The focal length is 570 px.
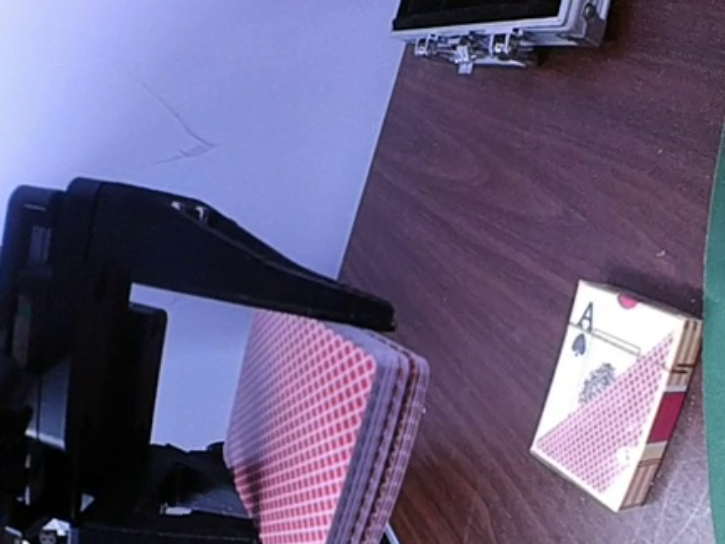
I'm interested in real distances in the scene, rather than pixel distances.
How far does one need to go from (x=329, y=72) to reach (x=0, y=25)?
1.040 ft

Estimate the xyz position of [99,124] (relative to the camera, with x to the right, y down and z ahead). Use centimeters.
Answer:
(-24.4, -14.1, 48.2)

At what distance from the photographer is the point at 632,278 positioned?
0.256 metres

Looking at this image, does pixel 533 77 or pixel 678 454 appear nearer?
pixel 678 454

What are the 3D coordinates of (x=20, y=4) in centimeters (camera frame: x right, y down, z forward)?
(-29.9, -24.6, 40.6)

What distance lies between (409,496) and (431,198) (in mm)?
227

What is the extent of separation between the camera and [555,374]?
0.269m

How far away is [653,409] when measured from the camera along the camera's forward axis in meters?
0.214

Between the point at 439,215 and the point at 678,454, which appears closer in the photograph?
the point at 678,454

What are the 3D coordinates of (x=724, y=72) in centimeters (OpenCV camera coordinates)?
(16.5, -9.2, 21.3)

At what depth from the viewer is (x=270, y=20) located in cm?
49.5

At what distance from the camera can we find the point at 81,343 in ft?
0.415

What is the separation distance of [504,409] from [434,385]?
77mm

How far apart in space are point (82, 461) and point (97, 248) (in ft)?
0.227

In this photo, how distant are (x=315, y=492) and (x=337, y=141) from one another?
0.481 meters

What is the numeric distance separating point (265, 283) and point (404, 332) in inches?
12.45

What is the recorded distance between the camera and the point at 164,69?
48.2 centimetres

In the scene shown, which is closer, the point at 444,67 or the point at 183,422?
the point at 444,67

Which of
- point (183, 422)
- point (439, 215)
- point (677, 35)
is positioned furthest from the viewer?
point (183, 422)

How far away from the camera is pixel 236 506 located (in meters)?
0.168

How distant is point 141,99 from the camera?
486 mm

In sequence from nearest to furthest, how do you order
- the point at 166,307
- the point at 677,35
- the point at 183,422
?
the point at 677,35 → the point at 166,307 → the point at 183,422

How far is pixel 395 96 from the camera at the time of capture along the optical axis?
1.635ft
